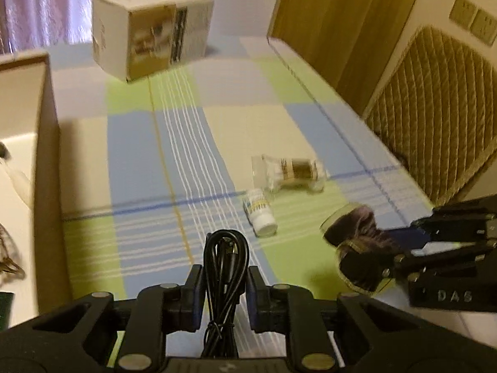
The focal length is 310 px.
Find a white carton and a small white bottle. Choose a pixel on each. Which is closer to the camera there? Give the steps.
White carton: pixel (149, 34), depth ~ 44.1 cm
Small white bottle: pixel (260, 211), depth ~ 33.3 cm
Comparison: 33.3 < 44.1
Answer: small white bottle
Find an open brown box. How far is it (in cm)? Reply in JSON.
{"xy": [42, 106], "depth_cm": 24.4}
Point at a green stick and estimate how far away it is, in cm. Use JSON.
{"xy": [0, 313], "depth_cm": 21.9}
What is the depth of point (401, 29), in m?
0.835
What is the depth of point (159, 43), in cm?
47.2
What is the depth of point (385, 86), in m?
0.902
